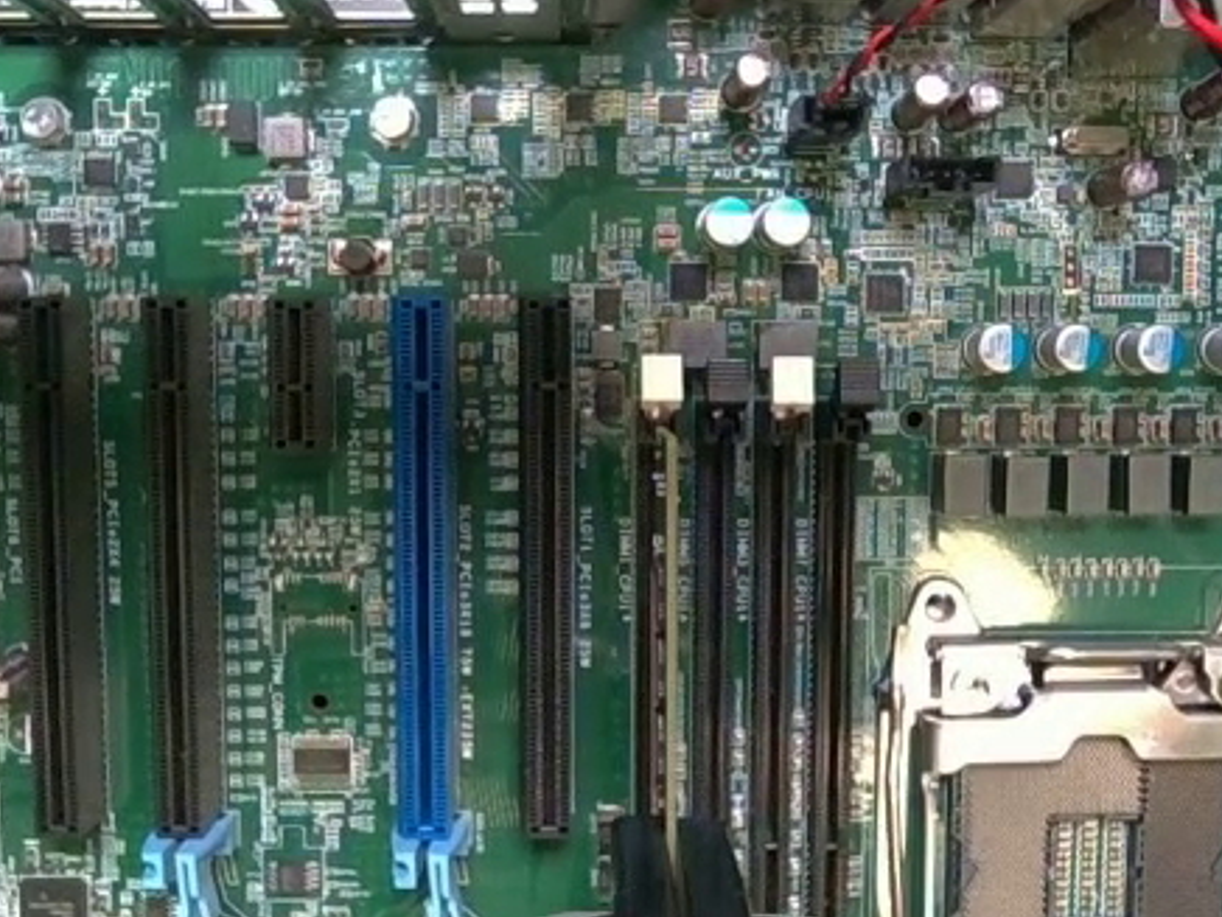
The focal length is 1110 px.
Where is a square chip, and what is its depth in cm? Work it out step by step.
Location: (51, 901)
Edge pixels: (18, 912), (88, 912)
Size in pixels = 88 - 18 = 70 px
Actual size ≈ 1.2 cm
Distance from the camera = focal length × actual size / size in pixels = 1110 × 1.2 / 70 = 19.0 cm
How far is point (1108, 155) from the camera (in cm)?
18.9
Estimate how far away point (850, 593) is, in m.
0.191
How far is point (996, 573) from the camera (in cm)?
19.3
